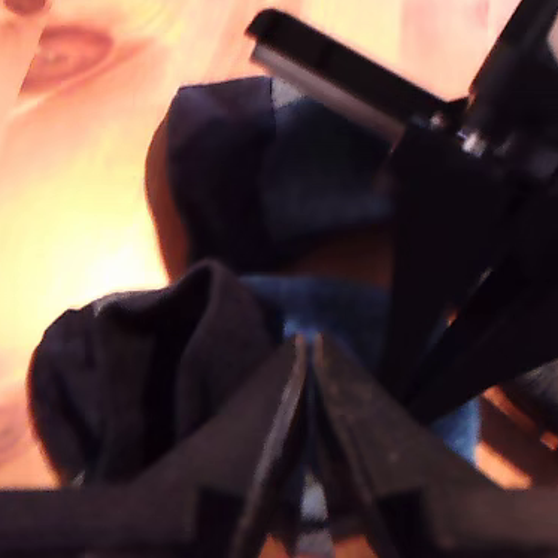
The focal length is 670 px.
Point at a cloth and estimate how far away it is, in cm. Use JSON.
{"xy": [132, 370], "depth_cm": 17.9}
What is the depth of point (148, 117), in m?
0.245
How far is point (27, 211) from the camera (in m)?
0.217
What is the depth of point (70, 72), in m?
0.240
